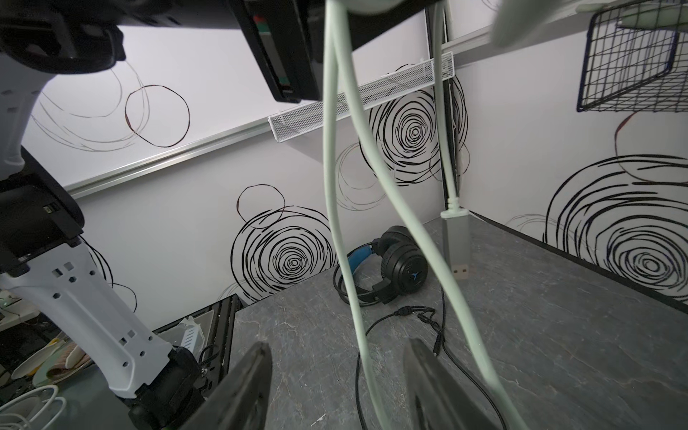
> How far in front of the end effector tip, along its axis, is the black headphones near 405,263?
31.9 cm along the approach axis.
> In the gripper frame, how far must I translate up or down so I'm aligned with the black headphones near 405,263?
You'd move 20.8 cm down.
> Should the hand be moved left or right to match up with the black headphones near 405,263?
My answer: right.
